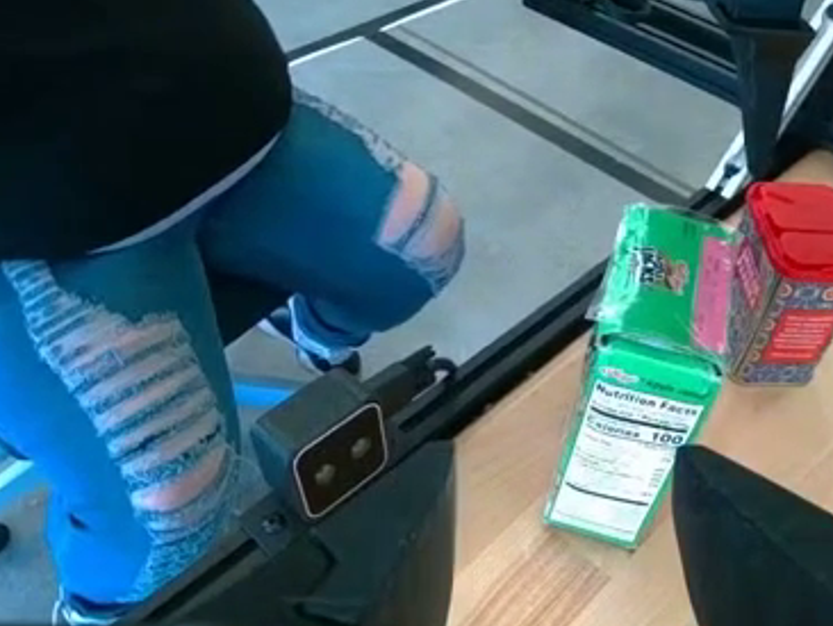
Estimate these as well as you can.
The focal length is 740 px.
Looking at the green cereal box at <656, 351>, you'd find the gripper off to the left in this shot.
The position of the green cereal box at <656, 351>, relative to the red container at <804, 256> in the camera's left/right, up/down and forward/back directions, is 8.7 centimeters left, 4.2 centimeters down and 9.9 centimeters back.
